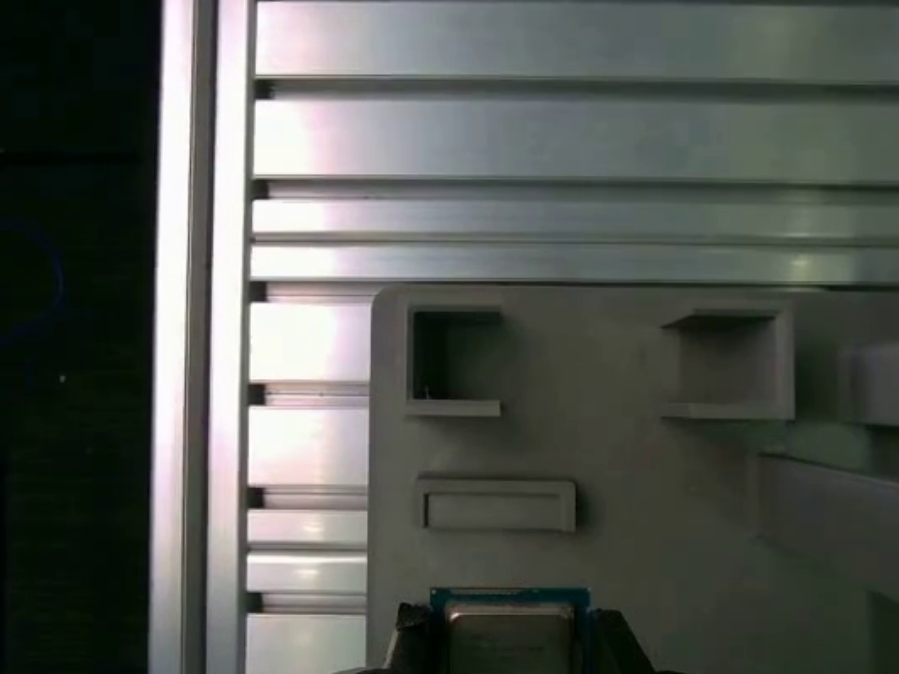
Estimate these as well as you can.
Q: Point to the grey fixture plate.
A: (644, 463)
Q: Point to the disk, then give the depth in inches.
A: not visible
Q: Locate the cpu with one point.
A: (512, 668)
